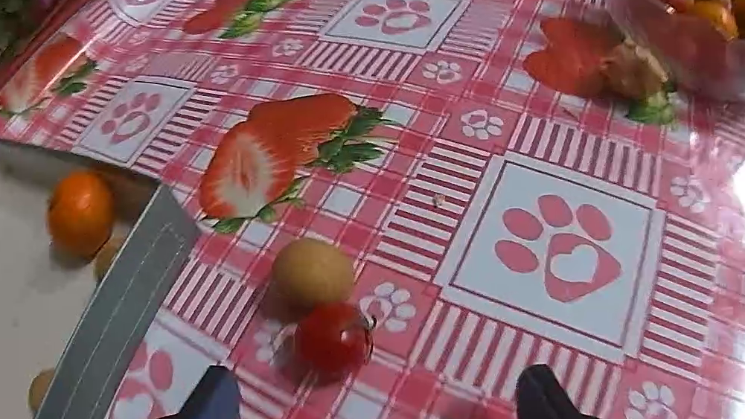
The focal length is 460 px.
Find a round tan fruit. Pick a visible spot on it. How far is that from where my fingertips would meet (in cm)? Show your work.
Where the fingertips would meet: pixel (379, 381), depth ≈ 12.9 cm
Round tan fruit: pixel (311, 272), depth ≈ 14.6 cm
Forward = object depth - fingertip depth = 14.6 - 12.9 = 1.7 cm
Right of the fingertips ≈ -2.2 cm
Down from the fingertips ≈ -3.1 cm
Total distance = √(forward² + right² + down²) = √(1.7² + (-2.2)² + (-3.1)²) = 4.2 cm
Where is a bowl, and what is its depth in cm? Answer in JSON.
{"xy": [716, 67], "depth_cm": 16.4}
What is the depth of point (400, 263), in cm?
16.7
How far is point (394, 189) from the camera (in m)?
0.184
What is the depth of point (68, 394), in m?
0.133
